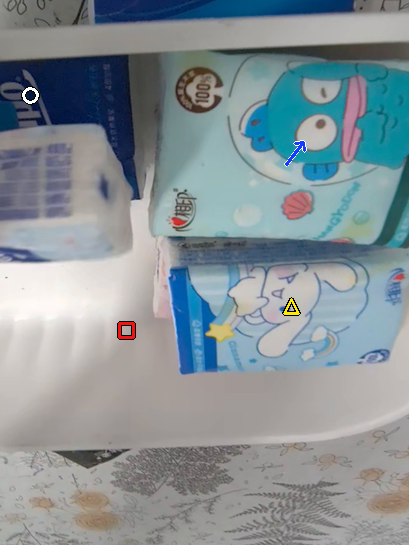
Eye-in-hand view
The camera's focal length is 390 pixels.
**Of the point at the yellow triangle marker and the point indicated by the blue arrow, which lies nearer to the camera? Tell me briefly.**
Looks like the point indicated by the blue arrow.

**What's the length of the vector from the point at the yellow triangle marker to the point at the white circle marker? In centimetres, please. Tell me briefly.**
Roughly 10.3 cm.

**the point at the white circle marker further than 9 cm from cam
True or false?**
true

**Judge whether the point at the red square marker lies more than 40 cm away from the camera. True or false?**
false

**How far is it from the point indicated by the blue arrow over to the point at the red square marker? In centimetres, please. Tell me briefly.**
Straight line: 14.3 cm.

